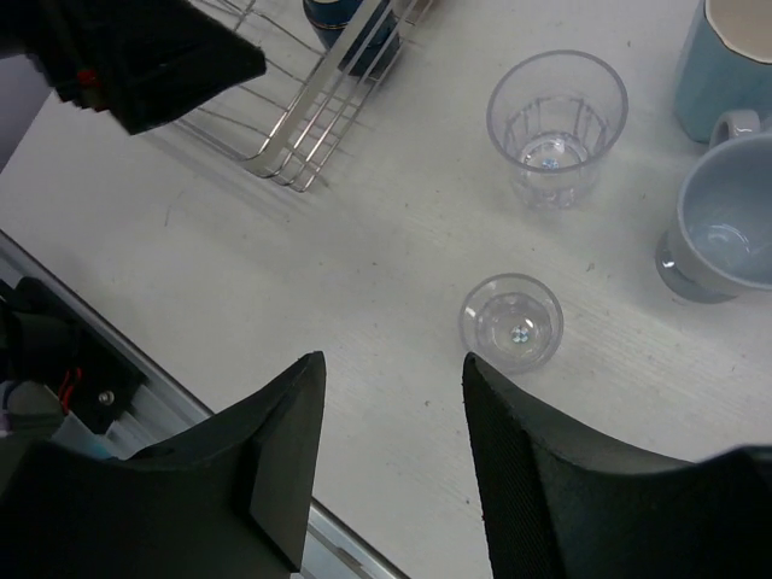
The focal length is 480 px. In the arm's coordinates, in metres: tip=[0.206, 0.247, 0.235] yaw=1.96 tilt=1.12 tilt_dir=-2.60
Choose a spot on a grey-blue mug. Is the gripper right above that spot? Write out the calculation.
Grey-blue mug: pixel (730, 229)
Spot straight below the gripper: (483, 382)
Gap right in the picture ~ 0.169 m
Gap up in the picture ~ 0.097 m
Picture right, in the arm's axes = (cos(yaw), sin(yaw)) = (cos(1.96), sin(1.96)) = (-0.379, 0.925)
Picture up, in the arm's axes = (-sin(yaw), cos(yaw)) = (-0.925, -0.379)
Move = gap right * picture right + gap up * picture up = 0.169 * (-0.379, 0.925) + 0.097 * (-0.925, -0.379) = (-0.154, 0.120) m
Target = tip + move = (0.206, 0.247) + (-0.154, 0.120) = (0.052, 0.367) m
Length of the move = sqrt((-0.154)**2 + 0.120**2) = 0.195 m
Lined up (within 0.02 m)? 0.195 >= 0.02, so no
